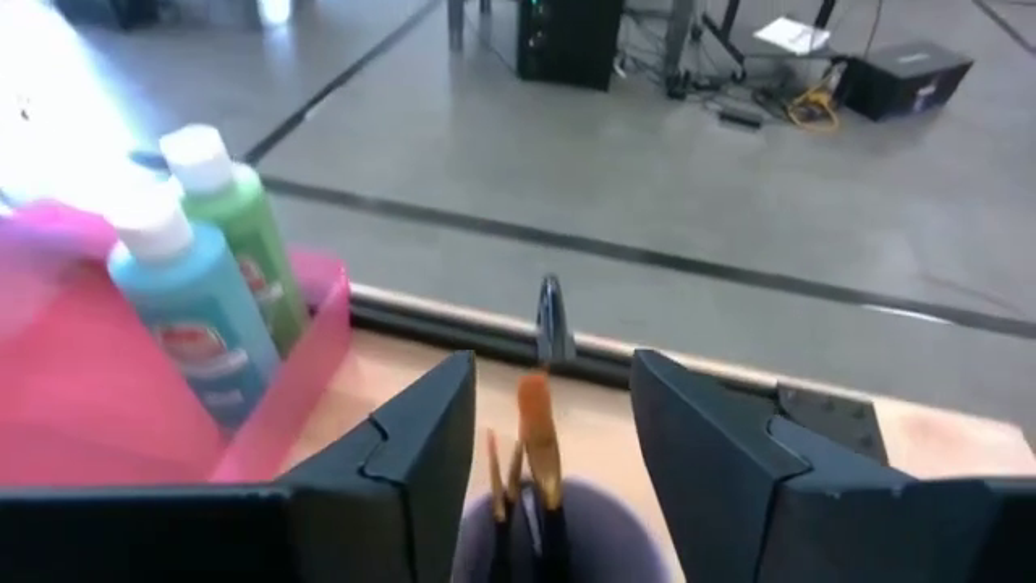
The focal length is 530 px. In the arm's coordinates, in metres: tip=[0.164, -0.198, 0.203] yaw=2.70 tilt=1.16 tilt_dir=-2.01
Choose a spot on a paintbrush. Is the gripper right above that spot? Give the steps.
Paintbrush: at (538, 431)
Going straight down, the gripper lands at: (548, 542)
Error right in the picture ≈ -0.004 m
Error up in the picture ≈ 0.022 m
Picture right, in the arm's axes = (cos(yaw), sin(yaw)) = (cos(2.70), sin(2.70)) = (-0.904, 0.427)
Picture up, in the arm's axes = (-sin(yaw), cos(yaw)) = (-0.427, -0.904)
Move = error right · picture right + error up · picture up = -0.004 · (-0.904, 0.427) + 0.022 · (-0.427, -0.904) = (-0.006, -0.022) m
New position = tip + move = (0.164, -0.198) + (-0.006, -0.022) = (0.158, -0.220) m
Length of the move = √((-0.006)² + (-0.022)²) = 0.023 m
Lined up (within 0.02 m)? 0.023 ≥ 0.02, so no
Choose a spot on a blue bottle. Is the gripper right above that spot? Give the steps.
Blue bottle: at (174, 272)
Going straight down, the gripper lands at: (548, 542)
Error right in the picture ≈ -0.165 m
Error up in the picture ≈ 0.107 m
Picture right, in the arm's axes = (cos(yaw), sin(yaw)) = (cos(2.70), sin(2.70)) = (-0.904, 0.427)
Picture up, in the arm's axes = (-sin(yaw), cos(yaw)) = (-0.427, -0.904)
Move = error right · picture right + error up · picture up = -0.165 · (-0.904, 0.427) + 0.107 · (-0.427, -0.904) = (0.103, -0.167) m
New position = tip + move = (0.164, -0.198) + (0.103, -0.167) = (0.267, -0.365) m
Length of the move = √(0.103² + (-0.167)²) = 0.196 m
Lined up (within 0.02 m)? 0.196 ≥ 0.02, so no
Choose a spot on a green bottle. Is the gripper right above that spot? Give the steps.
Green bottle: at (224, 201)
Going straight down, the gripper lands at: (548, 542)
Error right in the picture ≈ -0.162 m
Error up in the picture ≈ 0.158 m
Picture right, in the arm's axes = (cos(yaw), sin(yaw)) = (cos(2.70), sin(2.70)) = (-0.904, 0.427)
Picture up, in the arm's axes = (-sin(yaw), cos(yaw)) = (-0.427, -0.904)
Move = error right · picture right + error up · picture up = -0.162 · (-0.904, 0.427) + 0.158 · (-0.427, -0.904) = (0.079, -0.212) m
New position = tip + move = (0.164, -0.198) + (0.079, -0.212) = (0.243, -0.410) m
Length of the move = √(0.079² + (-0.212)²) = 0.226 m
Lined up (within 0.02 m)? 0.226 ≥ 0.02, so no
